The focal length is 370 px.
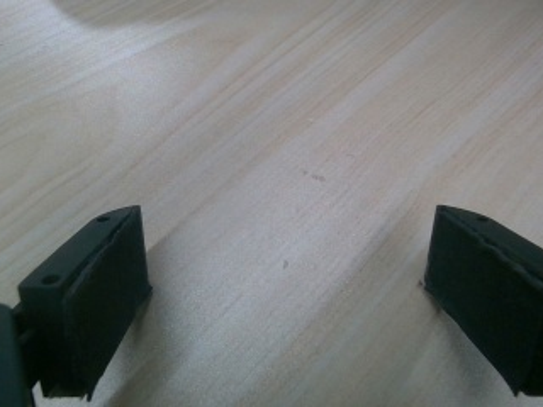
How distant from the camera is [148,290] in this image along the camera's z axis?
0.100m

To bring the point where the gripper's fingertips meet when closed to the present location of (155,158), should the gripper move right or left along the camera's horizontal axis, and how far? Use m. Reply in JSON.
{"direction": "left", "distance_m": 0.042}

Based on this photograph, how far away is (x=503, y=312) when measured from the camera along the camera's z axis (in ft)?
0.233

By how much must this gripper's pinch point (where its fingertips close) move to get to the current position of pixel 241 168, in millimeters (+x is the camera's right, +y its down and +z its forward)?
(-13, -19, 7)

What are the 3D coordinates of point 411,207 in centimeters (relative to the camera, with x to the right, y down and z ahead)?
(4.4, 0.1, 11.7)

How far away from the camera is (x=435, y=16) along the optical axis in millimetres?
165

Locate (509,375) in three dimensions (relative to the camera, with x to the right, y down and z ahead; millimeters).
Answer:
(44, 32, 70)

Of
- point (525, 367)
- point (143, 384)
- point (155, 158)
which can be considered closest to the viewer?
point (525, 367)

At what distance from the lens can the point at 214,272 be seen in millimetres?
104

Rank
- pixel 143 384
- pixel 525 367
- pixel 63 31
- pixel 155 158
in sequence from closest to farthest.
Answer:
1. pixel 525 367
2. pixel 143 384
3. pixel 155 158
4. pixel 63 31

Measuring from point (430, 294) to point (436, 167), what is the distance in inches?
1.75

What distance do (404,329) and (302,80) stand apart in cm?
9.4

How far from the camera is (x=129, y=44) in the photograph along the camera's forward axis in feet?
0.483

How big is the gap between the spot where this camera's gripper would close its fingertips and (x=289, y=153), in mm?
27

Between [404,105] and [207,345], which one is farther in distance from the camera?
[404,105]

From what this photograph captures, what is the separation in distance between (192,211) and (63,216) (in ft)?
0.130

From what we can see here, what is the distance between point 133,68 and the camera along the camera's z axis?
14.1cm

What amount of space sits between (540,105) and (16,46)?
0.206 meters

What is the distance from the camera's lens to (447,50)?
6.08 inches

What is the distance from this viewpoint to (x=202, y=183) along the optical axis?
0.118 metres

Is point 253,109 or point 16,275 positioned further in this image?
point 253,109

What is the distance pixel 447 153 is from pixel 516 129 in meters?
0.030

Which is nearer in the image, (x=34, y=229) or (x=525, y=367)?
(x=525, y=367)

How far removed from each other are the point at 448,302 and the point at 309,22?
0.126m

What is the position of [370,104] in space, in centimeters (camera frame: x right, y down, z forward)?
(3.6, -3.7, 13.8)

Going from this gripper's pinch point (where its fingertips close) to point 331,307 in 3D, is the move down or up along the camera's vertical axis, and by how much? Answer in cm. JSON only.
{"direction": "down", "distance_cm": 2.1}

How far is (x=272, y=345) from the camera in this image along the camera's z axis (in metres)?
0.095
